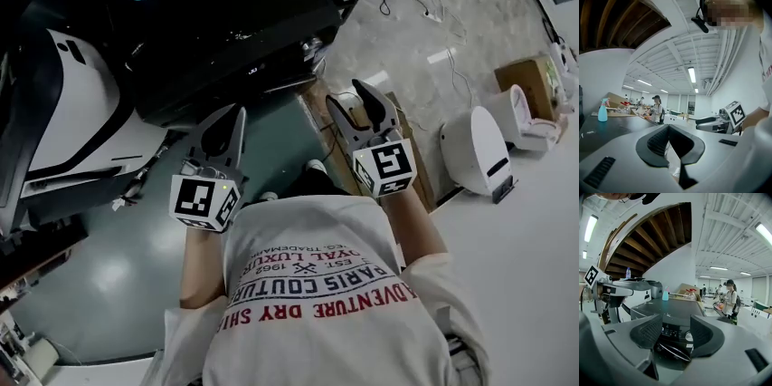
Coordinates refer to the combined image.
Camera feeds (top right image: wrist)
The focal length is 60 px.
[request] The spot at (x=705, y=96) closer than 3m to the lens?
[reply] No.
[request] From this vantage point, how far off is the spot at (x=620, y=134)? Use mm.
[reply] 208mm.
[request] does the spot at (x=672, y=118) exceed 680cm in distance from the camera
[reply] No.
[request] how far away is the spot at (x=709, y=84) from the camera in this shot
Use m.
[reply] 3.018m.
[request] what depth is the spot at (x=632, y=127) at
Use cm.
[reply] 33.1cm.
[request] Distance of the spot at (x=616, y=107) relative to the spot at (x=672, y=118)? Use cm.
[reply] 291.5cm.
